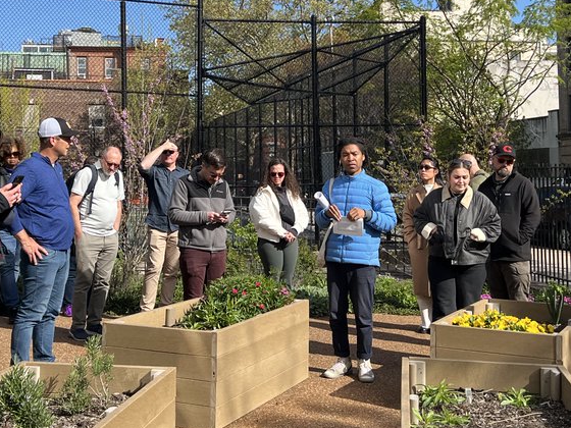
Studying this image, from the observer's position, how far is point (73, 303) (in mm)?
8072

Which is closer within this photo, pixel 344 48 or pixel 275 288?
pixel 275 288

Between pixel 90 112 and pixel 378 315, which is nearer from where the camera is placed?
pixel 378 315

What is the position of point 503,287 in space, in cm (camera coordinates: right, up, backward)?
(204, -68, -826)

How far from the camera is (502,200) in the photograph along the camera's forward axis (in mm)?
7992

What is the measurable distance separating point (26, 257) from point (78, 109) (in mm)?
7922

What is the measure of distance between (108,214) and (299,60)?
15.7 metres

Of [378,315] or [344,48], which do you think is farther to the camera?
[344,48]

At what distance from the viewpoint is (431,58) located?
23.4m

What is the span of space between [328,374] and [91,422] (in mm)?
3126

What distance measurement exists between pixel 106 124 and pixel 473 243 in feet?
22.9

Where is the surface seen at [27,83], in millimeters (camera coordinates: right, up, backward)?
(-3515, 1776, -11261)

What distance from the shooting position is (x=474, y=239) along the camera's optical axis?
7338mm

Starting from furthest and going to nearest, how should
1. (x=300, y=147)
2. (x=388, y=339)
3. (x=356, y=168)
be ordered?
(x=300, y=147), (x=388, y=339), (x=356, y=168)

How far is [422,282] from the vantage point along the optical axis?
9.30 metres

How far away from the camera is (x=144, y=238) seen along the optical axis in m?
11.0

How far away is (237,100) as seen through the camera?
19.5 meters

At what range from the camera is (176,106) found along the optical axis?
1348 cm

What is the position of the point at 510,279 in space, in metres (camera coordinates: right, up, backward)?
(2.08, -0.59, -8.15)

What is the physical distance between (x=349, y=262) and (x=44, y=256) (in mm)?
2352

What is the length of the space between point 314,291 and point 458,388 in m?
5.77

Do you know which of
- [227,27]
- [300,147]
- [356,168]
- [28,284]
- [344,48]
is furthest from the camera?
[227,27]

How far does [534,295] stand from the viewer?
1065cm
